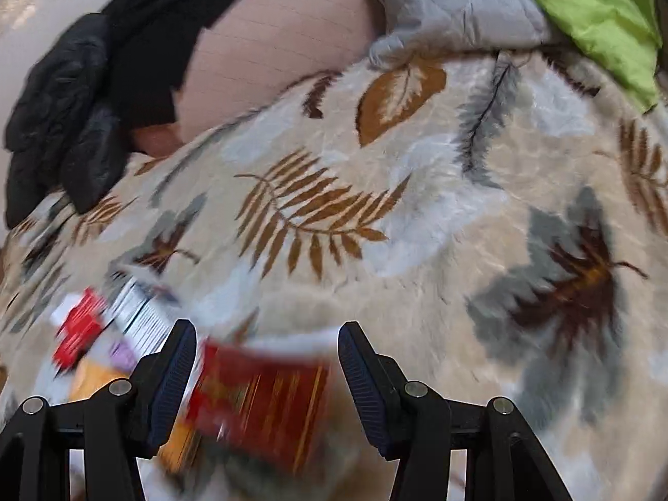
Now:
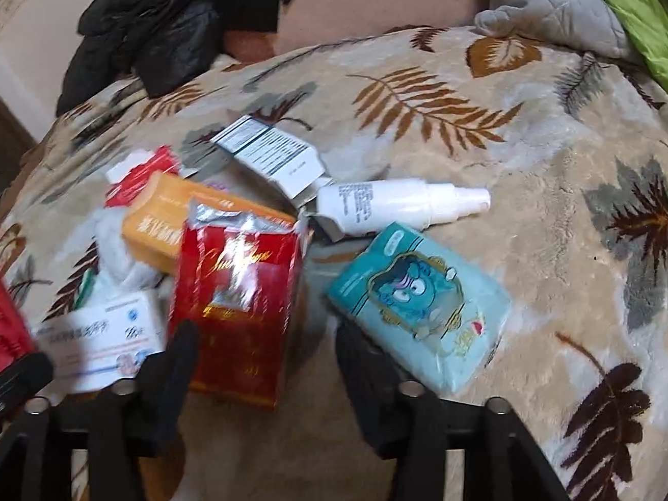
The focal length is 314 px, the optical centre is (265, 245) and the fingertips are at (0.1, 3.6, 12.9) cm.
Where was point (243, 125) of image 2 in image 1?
[129, 294]
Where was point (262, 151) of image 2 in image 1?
[140, 334]
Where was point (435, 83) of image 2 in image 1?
[316, 172]
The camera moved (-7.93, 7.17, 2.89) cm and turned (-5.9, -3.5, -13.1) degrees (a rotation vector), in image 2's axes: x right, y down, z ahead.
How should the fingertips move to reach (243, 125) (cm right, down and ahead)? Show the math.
In image 1: (129, 294)
Lens distortion: too large to triangulate
Depth ≈ 20.9 cm
Right of the camera ≈ -1.6 cm
Down from the camera ≈ -8.5 cm
From the fingertips = (right, down, depth) − fingertips = (-1.6, -8.5, 20.9) − (0.1, 3.6, 12.9) = (-1.7, -12.1, 8.0) cm
Between the fingers? no
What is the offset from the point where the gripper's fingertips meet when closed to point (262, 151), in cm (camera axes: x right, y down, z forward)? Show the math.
In image 1: (140, 334)
Lens distortion: large, but it has little effect on this depth
Without the rotation = (140, 334) rotated by (5.9, 3.5, 13.1) degrees = (151, 272)
Shift in y = 272 − 151 = 121 px
Pixels from centre = 272 − 245 = 27 px
Depth = (focal length × move down − pixels from centre × move ahead) ÷ shift = (314 × 7.17 − 27 × 2.89) ÷ 121 = (2251.38 − 78.03) ÷ 121 = 2173.35 ÷ 121 = 18.0 cm
Right of the camera = (x − centre x) × depth ÷ focal length = (262 − 265) × 18.0 ÷ 314 = -0.2 cm
Down from the camera = (y − centre y) × depth ÷ focal length = (151 − 245) × 18.0 ÷ 314 = -5.4 cm
From the fingertips = (right, down, depth) − fingertips = (-0.2, -5.4, 18.0) − (0.1, 3.6, 12.9) = (-0.3, -9.0, 5.1) cm
Between the fingers? no
